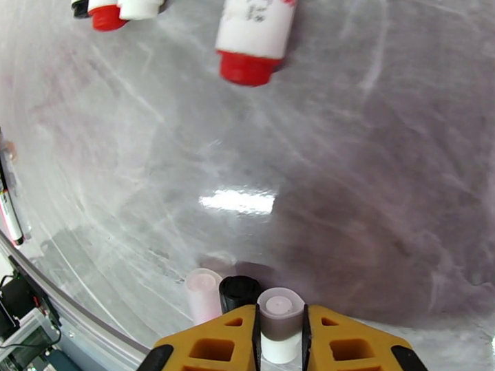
Moving straight at a fixed speed, which of the pale pink translucent cap located at column 202, row 281 or the white cap located at column 138, row 5 would take the camera more seconds to touch?
The pale pink translucent cap.
Suppose you tipped the photo onto its side so its top edge faced right. Which of the pale pink translucent cap located at column 202, row 281 or the white cap located at column 138, row 5 would sit nearer the left edge?
The pale pink translucent cap.
If you stood where the camera is, facing the same way, which way, left or right, would you turn your head to look straight at the white cap located at column 138, row 5?
Left.
